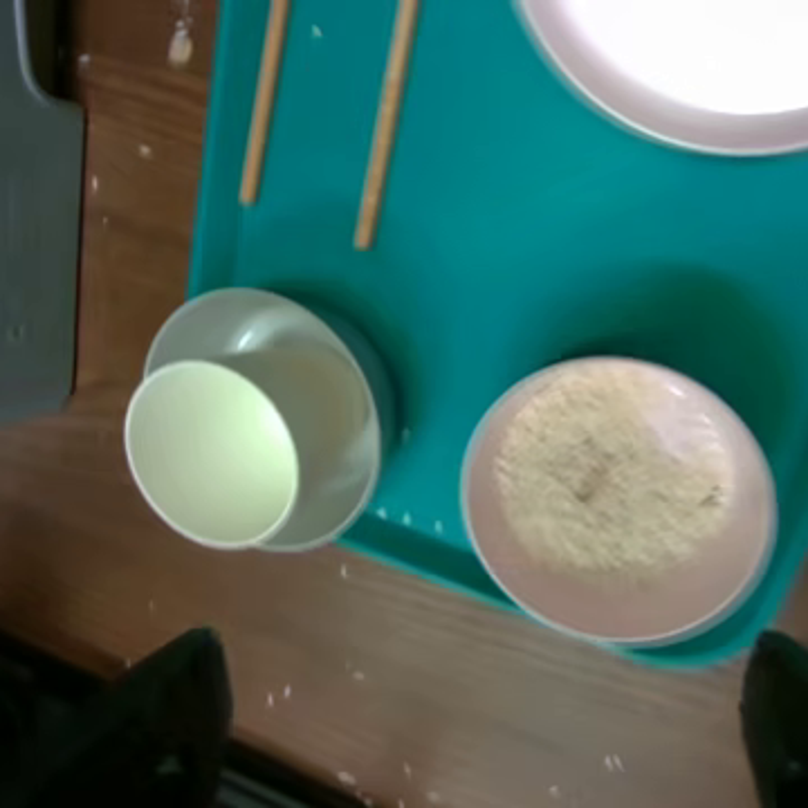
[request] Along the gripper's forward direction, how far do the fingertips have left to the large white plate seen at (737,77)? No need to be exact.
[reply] 9 in
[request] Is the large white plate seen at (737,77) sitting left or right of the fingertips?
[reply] right
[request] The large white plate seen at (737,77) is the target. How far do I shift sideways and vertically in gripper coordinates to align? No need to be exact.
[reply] right 4 in, then up 3 in
